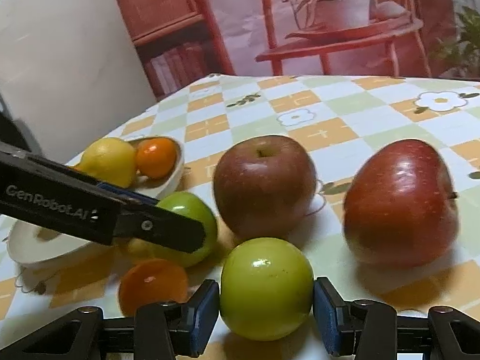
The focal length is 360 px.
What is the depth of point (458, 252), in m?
0.175
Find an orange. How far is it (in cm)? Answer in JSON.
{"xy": [155, 279], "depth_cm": 17.3}
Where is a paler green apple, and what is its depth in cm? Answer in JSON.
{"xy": [267, 282], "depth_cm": 12.8}
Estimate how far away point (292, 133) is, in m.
0.348
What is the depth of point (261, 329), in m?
0.129
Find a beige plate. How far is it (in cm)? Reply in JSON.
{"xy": [34, 247], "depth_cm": 29.1}
